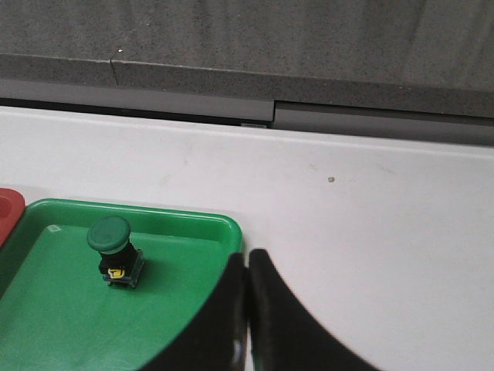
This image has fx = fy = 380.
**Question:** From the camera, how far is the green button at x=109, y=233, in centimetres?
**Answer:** 34.8 cm from the camera.

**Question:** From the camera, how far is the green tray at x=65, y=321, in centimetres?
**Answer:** 37.0 cm from the camera.

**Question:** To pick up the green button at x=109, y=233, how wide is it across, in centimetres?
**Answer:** Maybe 3.7 cm.

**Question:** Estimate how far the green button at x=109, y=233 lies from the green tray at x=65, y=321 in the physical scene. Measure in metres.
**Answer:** Best guess: 0.103 m.

